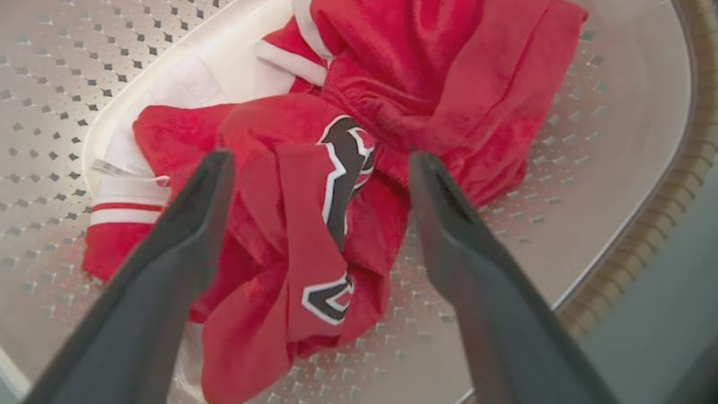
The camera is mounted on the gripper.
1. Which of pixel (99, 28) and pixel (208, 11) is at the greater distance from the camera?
Pixel (208, 11).
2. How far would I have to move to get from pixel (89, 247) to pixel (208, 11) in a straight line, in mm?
About 146 mm.
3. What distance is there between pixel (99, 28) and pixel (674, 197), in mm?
About 259 mm.
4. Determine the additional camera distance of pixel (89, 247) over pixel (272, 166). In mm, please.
About 34 mm.
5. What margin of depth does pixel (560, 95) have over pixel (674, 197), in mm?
About 67 mm.
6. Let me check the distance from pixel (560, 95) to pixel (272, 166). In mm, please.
About 175 mm.
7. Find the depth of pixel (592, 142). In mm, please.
About 234 mm.
